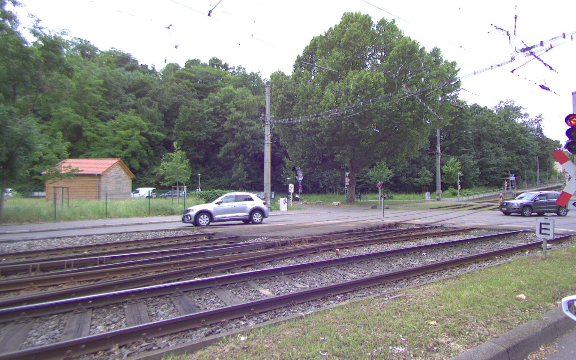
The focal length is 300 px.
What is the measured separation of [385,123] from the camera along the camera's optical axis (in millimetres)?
29274

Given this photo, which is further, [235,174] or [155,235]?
[235,174]

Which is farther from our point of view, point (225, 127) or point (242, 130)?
point (225, 127)

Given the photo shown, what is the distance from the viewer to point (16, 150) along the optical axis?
15695 millimetres

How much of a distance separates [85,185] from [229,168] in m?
24.0

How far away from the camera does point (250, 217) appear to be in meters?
14.6

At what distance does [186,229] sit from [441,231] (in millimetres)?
10316

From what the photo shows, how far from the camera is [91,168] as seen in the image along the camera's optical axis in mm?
30534

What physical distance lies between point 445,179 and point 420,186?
249 inches

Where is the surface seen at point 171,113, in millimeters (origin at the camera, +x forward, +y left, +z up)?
(57979, 23319, 13022)

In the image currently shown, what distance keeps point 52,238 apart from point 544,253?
13.4m

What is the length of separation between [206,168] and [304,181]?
18.9 m

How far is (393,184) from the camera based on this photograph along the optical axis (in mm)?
63097

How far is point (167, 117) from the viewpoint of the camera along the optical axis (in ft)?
195

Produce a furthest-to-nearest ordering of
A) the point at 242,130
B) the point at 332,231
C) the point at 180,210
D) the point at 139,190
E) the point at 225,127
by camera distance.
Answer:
the point at 225,127 → the point at 242,130 → the point at 139,190 → the point at 180,210 → the point at 332,231

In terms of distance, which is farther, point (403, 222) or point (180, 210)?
point (180, 210)

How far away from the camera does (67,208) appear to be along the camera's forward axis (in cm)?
1861

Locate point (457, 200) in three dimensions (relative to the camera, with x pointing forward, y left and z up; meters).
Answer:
(40.06, -22.62, -2.37)

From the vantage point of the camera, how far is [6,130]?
16.0 metres

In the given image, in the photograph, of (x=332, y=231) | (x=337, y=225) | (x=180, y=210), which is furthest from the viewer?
(x=180, y=210)

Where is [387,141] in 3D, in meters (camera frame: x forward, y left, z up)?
(40.43, -13.32, 5.31)

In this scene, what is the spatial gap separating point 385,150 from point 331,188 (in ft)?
79.1

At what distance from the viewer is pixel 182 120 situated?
5029 cm
